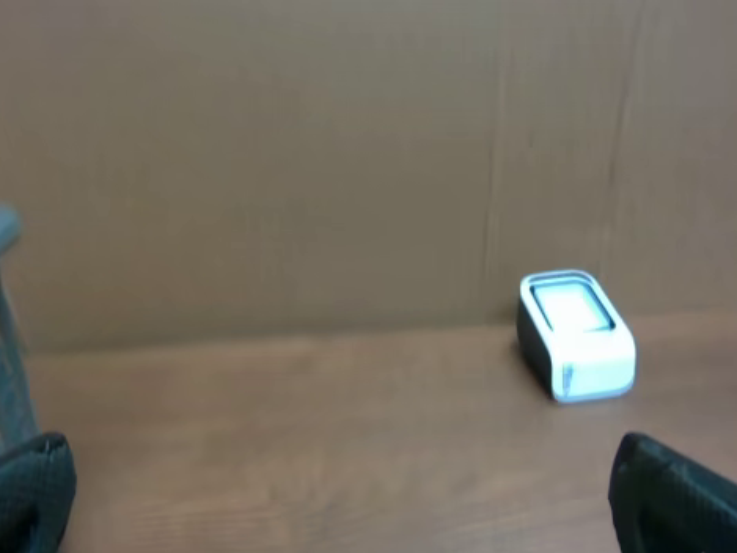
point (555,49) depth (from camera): 0.554 m
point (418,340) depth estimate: 0.658 m
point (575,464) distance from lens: 0.473 m
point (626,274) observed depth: 0.674 m
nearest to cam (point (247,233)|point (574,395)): point (574,395)
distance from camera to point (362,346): 0.652 m
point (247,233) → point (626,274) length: 0.486 m
